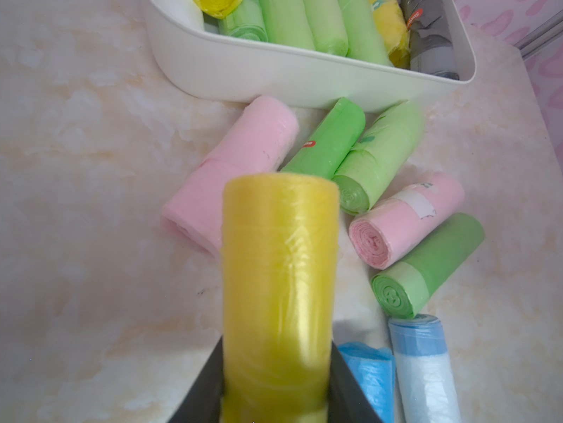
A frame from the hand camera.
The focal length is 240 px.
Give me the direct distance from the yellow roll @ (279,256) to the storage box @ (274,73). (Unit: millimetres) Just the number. 185
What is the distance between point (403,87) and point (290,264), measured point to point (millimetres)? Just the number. 263
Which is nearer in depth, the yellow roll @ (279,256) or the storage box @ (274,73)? yellow roll
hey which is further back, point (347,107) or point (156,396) point (347,107)
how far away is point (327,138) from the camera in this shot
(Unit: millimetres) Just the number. 222
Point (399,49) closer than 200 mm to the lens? no
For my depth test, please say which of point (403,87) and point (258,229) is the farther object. point (403,87)
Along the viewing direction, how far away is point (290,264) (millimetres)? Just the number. 63
